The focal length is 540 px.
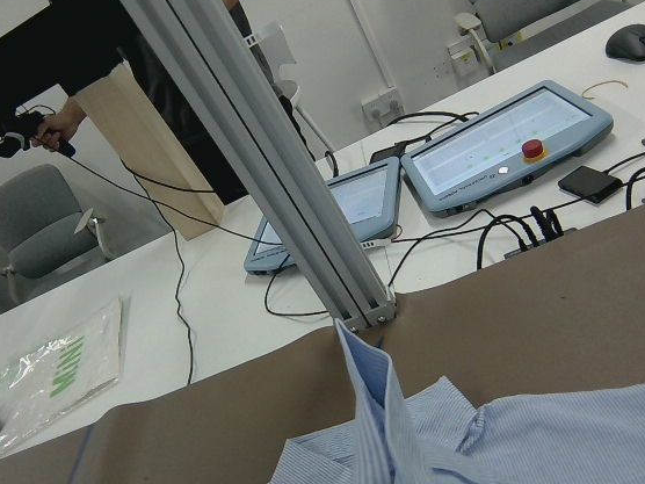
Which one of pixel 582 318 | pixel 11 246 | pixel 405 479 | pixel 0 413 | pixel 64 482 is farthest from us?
pixel 11 246

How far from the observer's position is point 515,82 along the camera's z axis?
42.58 inches

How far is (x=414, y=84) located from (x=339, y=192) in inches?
61.73

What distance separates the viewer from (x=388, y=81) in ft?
7.825

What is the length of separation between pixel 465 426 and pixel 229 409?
0.898 ft

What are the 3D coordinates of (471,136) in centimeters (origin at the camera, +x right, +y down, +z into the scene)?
(26.1, -18.5, 94.5)

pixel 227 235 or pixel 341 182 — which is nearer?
pixel 341 182

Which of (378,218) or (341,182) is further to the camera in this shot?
(341,182)

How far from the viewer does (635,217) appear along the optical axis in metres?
0.526

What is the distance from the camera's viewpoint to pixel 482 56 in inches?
77.80

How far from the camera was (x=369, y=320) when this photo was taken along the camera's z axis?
57.0 cm

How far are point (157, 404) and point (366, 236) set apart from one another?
406mm

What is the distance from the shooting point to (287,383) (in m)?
0.578

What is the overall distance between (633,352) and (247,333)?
1.906 ft

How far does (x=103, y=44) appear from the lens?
1029 millimetres

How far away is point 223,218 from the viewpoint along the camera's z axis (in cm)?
125.1

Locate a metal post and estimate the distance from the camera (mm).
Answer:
(267, 174), 471 mm

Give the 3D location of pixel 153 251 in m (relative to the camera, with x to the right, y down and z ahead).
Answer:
(-0.412, 0.023, 1.304)
